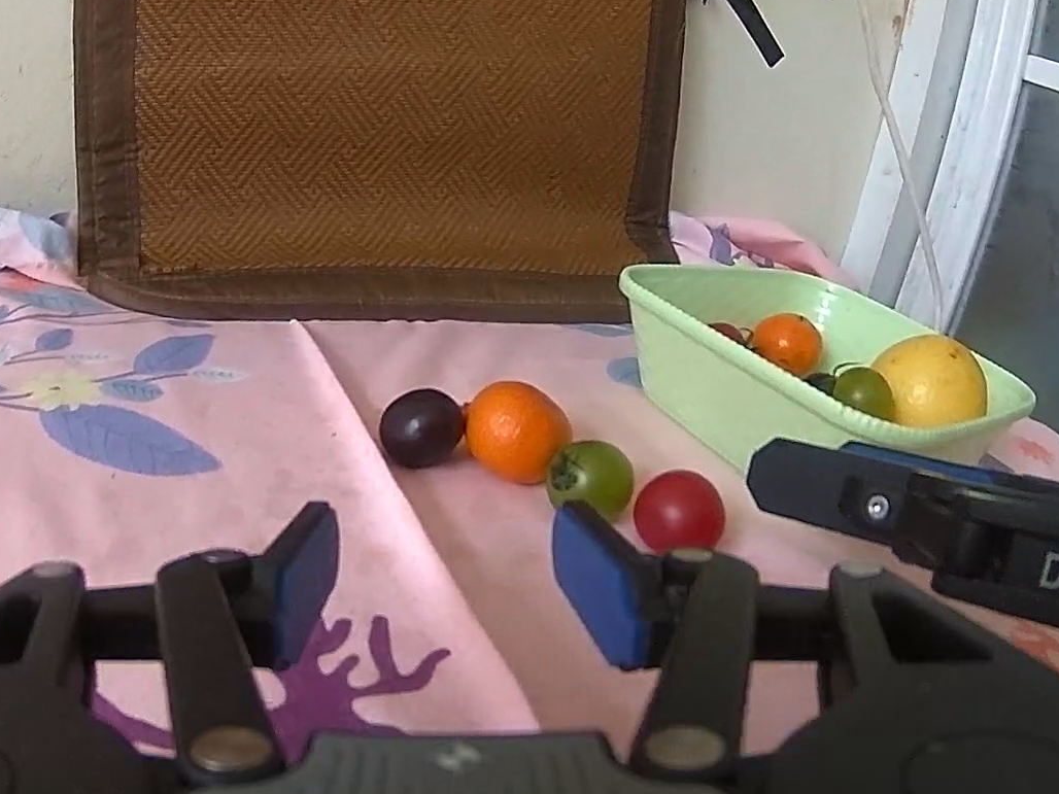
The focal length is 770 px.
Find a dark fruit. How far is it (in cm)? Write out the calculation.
Pixel: (423, 424)
Opposite edges: (379, 428), (464, 428)
Size in the image = 464 - 379 = 85 px
Real size ~ 2.9 cm
Depth = focal length * real size / size in the image = 770 * 2.9 / 85 = 26.3 cm
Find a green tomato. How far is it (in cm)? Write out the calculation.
Pixel: (589, 471)
Opposite edges: (550, 466), (633, 487)
Size in the image = sqrt((633 - 550)**2 + (487 - 466)**2) = 86 px
Real size ~ 2.8 cm
Depth = focal length * real size / size in the image = 770 * 2.8 / 86 = 25.1 cm
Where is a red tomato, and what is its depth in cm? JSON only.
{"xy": [681, 508], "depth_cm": 23.0}
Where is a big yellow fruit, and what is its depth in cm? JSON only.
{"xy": [938, 382], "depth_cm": 27.8}
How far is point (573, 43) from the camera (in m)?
0.459
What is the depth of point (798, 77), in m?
0.562
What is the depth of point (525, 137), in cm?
47.5
